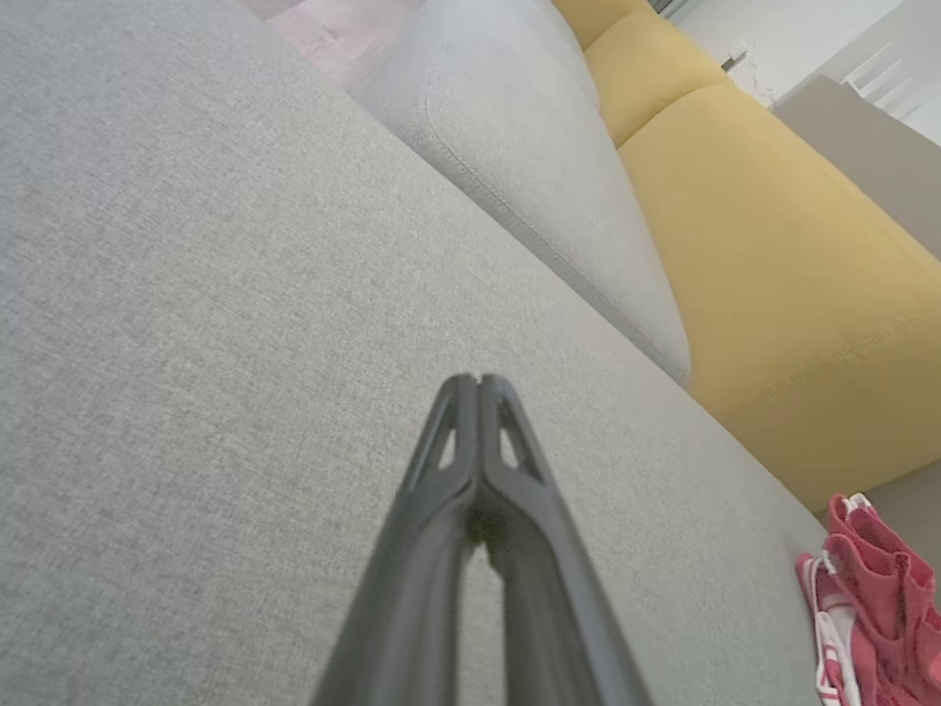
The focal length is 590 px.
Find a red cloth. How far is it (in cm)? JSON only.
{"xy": [913, 683], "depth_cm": 41.2}
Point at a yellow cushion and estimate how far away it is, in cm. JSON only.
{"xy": [850, 368], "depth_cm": 77.1}
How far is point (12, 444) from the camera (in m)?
0.15
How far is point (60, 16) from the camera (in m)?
0.25
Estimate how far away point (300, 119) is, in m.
0.34
